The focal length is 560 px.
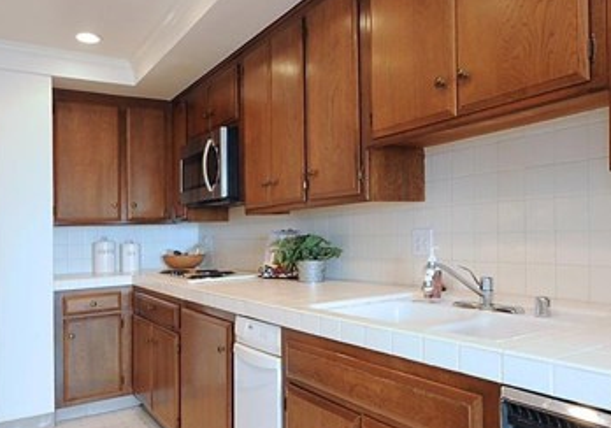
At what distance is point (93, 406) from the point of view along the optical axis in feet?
12.6

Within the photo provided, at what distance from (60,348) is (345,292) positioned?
229 centimetres

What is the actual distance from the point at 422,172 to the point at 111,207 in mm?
2653

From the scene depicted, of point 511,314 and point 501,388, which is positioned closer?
point 501,388

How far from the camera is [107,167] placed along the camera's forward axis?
4.13m

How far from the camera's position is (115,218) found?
4.16 m

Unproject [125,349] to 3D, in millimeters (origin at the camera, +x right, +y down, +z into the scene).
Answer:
(-1196, 910, 3849)

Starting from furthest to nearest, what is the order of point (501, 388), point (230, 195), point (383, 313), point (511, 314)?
point (230, 195) > point (383, 313) > point (511, 314) > point (501, 388)

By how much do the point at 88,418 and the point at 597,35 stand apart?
371 cm

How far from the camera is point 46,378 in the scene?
3600 millimetres

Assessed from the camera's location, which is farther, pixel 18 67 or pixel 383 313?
pixel 18 67

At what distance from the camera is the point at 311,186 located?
2.47 meters

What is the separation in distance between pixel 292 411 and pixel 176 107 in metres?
2.92

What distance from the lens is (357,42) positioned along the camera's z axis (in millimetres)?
2142

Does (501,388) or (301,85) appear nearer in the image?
(501,388)

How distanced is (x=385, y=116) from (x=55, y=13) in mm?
1959

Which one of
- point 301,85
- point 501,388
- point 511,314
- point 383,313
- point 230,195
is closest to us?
point 501,388

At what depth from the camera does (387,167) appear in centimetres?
218

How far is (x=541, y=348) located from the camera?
1085 mm

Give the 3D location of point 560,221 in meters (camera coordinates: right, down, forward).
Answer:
(0.82, 0.02, 1.73)

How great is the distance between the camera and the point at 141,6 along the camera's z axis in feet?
9.31

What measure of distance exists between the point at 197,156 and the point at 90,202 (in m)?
1.05

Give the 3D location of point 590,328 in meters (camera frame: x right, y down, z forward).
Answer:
(0.67, 0.27, 1.26)
